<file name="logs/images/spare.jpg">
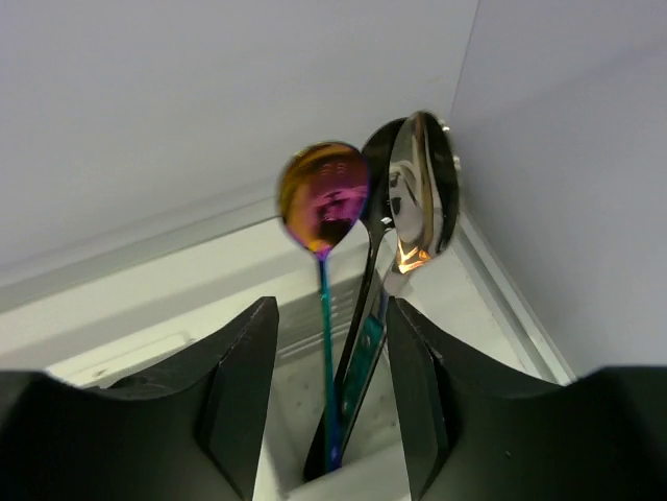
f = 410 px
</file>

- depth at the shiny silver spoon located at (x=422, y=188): 0.16 meters
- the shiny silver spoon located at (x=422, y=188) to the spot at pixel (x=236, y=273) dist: 0.23 meters
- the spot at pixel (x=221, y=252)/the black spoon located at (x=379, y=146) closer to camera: the black spoon located at (x=379, y=146)
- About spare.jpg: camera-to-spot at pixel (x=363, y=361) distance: 0.21 meters
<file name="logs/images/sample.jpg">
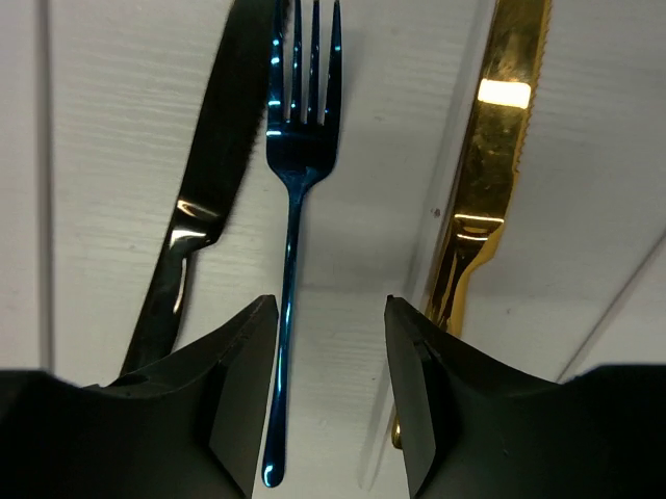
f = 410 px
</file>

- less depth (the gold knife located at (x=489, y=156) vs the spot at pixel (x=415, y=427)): the spot at pixel (x=415, y=427)
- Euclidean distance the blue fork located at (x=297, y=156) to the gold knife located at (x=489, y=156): 0.06 meters
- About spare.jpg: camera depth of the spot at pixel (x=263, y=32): 0.26 meters
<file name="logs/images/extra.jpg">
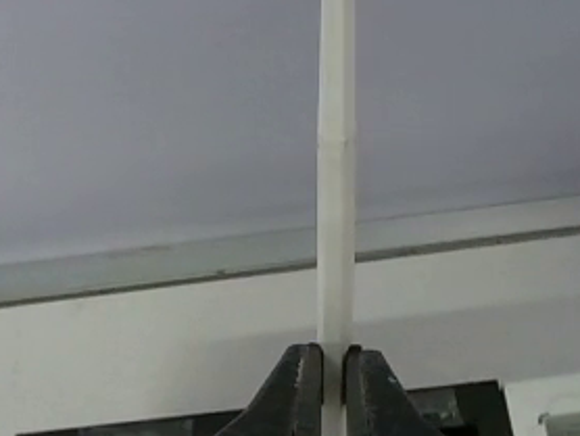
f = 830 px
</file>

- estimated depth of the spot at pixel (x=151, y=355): 0.47 meters
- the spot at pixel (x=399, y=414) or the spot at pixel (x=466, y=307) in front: the spot at pixel (x=399, y=414)
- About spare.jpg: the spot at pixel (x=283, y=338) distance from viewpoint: 0.24 meters
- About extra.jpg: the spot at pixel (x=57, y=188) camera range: 0.46 meters
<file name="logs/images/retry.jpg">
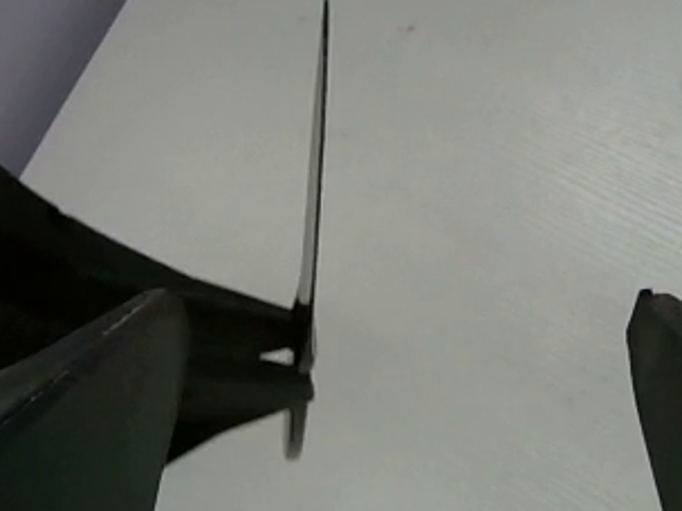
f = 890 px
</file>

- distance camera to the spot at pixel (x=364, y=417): 0.51 meters
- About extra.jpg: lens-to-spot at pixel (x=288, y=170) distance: 0.46 meters
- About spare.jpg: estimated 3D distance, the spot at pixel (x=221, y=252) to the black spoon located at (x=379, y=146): 0.23 meters
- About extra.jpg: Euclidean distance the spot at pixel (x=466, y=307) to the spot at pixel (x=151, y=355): 0.18 meters
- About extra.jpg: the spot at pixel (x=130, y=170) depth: 0.45 meters
